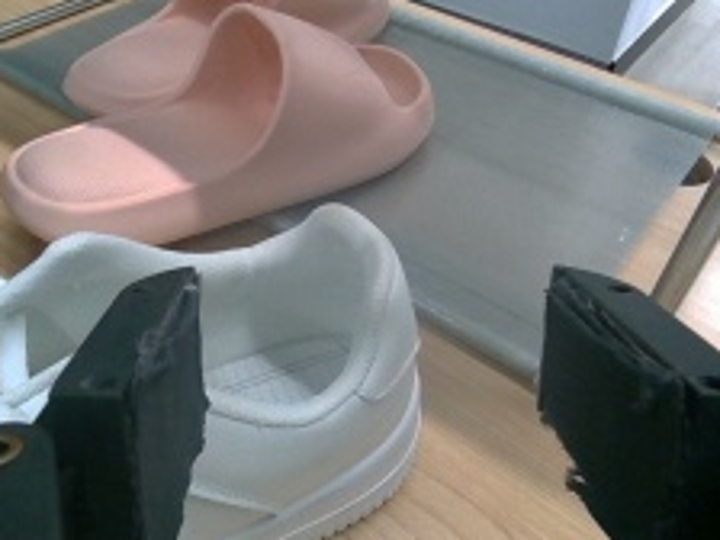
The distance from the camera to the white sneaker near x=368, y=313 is 0.21 meters.
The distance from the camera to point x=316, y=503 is 0.22 meters.
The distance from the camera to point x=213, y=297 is 0.24 meters.
